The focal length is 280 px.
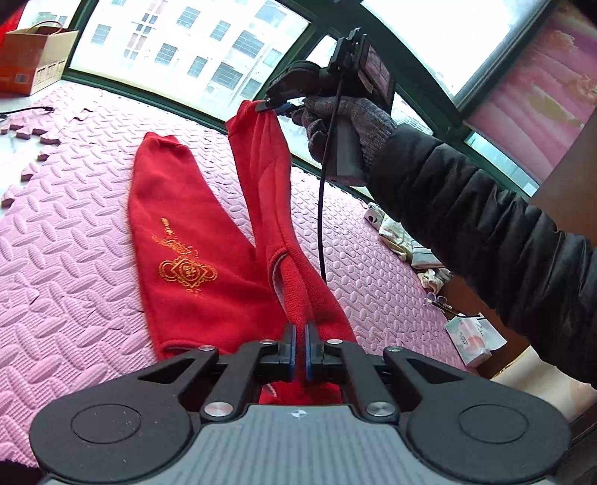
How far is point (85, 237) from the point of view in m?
0.220

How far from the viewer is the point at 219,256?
0.314 metres

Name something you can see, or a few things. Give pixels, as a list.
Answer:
- pink foam mat (56, 231)

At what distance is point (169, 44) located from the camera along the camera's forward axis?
0.489m

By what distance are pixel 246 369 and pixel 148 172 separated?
13.46 inches

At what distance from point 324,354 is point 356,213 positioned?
2.548 feet

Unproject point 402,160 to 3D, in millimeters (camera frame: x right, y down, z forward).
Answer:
(95, -95, 233)

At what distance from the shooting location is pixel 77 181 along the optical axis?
0.837 feet

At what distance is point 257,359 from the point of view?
9.2 centimetres

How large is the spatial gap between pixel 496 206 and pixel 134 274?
13.39 inches

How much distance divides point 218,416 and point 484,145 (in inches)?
44.82

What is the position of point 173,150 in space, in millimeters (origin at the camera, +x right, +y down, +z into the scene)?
(-208, -185, 396)

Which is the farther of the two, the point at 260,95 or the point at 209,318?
the point at 260,95

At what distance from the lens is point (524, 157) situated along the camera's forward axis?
0.628 meters

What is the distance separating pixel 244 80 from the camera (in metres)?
0.633

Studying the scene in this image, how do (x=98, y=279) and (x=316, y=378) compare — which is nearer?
(x=316, y=378)

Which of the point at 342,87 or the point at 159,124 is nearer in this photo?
the point at 342,87

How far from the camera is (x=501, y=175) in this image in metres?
0.718
